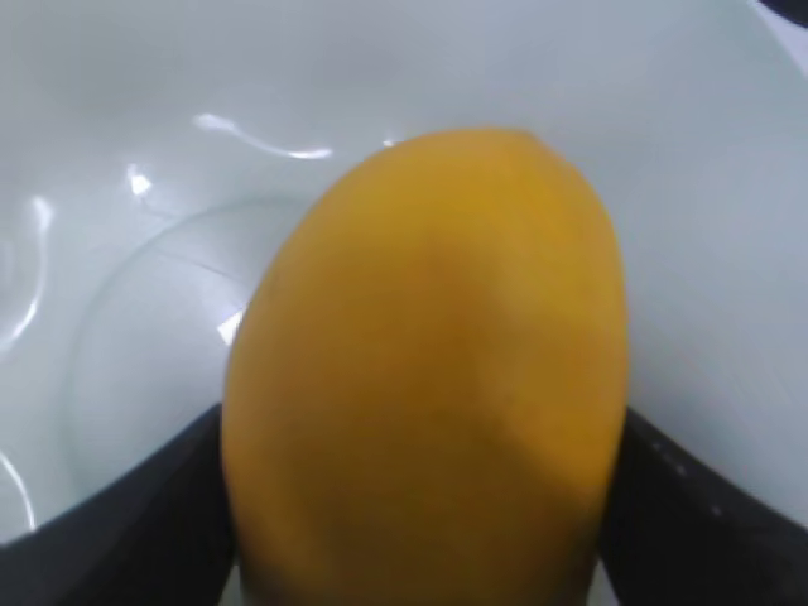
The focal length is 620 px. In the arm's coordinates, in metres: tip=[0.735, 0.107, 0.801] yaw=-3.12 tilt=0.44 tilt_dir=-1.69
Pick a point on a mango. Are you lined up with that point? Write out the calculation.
Mango: pixel (428, 352)
Where the gripper would land: (415, 444)
Gap right in the image ≈ -0.002 m
Gap up in the image ≈ 0.019 m
Image right, in the arm's axes = (cos(yaw), sin(yaw)) = (cos(-3.12), sin(-3.12)) = (-1.000, -0.022)
Image up, in the arm's axes = (-sin(yaw), cos(yaw)) = (0.022, -1.000)
Move = gap right · image right + gap up · image up = -0.002 · (-1.000, -0.022) + 0.019 · (0.022, -1.000) = (0.002, -0.019) m
Target = tip + move = (0.735, 0.107) + (0.002, -0.019) = (0.737, 0.088) m
Length of the move = √(0.002² + (-0.019)²) = 0.019 m
Lined up (within 0.02 m)? 0.019 < 0.02, so yes
